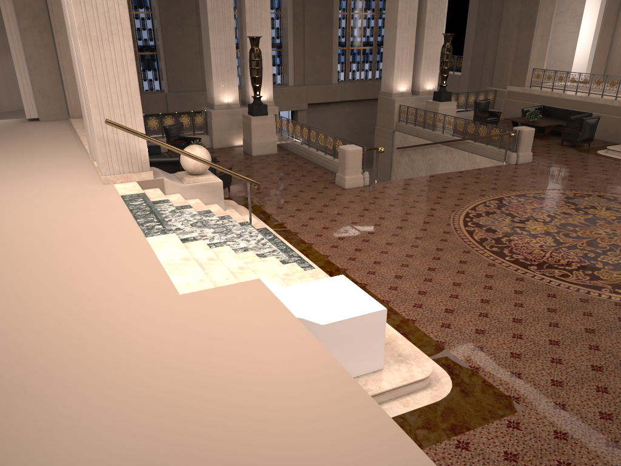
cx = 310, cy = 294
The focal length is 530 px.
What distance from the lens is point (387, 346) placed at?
5.53 meters

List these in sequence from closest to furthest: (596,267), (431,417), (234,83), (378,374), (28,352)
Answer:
(28,352) < (431,417) < (378,374) < (596,267) < (234,83)

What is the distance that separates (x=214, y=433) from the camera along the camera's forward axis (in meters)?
3.18

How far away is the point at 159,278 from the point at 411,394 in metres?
2.63

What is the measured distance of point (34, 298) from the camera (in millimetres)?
4718

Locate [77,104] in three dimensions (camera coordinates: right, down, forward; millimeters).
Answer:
(-5425, -4425, 12430)

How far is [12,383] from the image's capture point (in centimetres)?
362

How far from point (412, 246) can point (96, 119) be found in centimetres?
501

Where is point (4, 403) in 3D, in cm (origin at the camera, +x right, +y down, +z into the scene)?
(-196, 70, 343)

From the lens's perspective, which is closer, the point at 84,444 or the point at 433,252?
the point at 84,444

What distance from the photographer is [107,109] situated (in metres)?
7.58

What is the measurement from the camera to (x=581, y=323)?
625cm

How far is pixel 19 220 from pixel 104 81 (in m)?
2.33

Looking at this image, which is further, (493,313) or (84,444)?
(493,313)

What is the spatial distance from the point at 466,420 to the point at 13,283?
14.2ft

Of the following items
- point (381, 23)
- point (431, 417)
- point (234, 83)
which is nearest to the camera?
point (431, 417)

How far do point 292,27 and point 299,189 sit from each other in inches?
518

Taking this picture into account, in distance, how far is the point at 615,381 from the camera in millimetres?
5246

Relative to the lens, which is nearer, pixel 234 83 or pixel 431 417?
pixel 431 417

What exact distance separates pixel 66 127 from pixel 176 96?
8.65 metres

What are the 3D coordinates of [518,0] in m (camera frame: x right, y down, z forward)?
(6.82, -9.62, 17.49)

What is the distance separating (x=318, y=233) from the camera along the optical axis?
887 cm

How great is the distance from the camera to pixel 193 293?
4.81 meters
